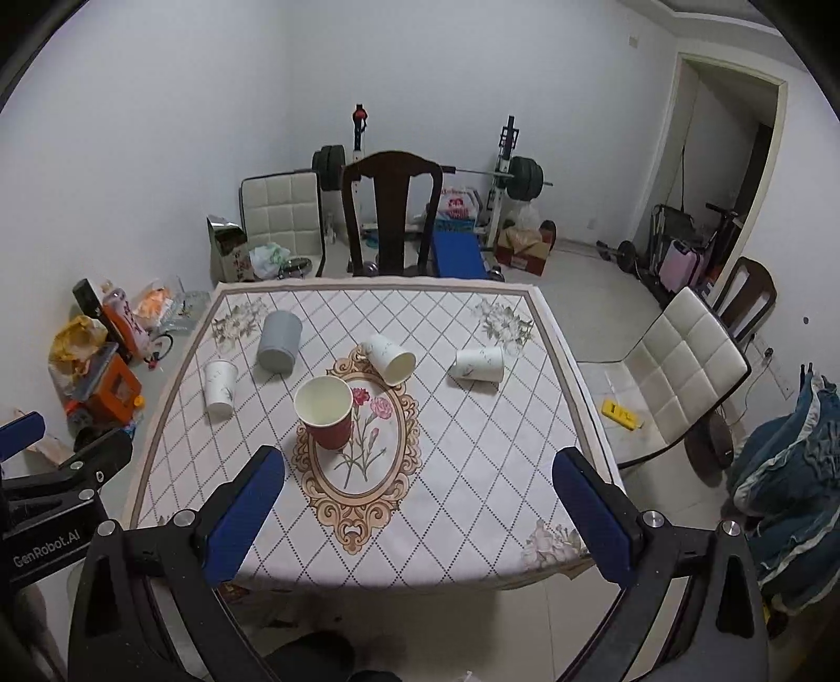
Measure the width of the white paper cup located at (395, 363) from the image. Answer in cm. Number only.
6.2
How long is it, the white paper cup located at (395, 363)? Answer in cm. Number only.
10.2
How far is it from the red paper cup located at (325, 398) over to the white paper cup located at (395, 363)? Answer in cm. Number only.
16.1
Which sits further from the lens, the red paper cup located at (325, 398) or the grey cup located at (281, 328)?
grey cup
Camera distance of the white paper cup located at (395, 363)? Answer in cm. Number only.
58.1
